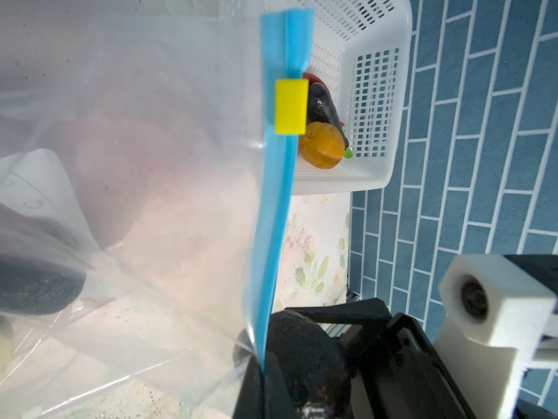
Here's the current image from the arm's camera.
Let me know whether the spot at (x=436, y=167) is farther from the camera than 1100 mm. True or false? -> false
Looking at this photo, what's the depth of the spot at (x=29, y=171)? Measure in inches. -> 6.6 in
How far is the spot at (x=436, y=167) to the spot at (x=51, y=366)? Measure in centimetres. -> 67.4 cm
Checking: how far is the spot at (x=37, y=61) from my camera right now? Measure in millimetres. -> 172 mm
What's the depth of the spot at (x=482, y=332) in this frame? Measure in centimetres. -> 10.0 cm
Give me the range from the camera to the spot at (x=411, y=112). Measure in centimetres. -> 54.6 cm
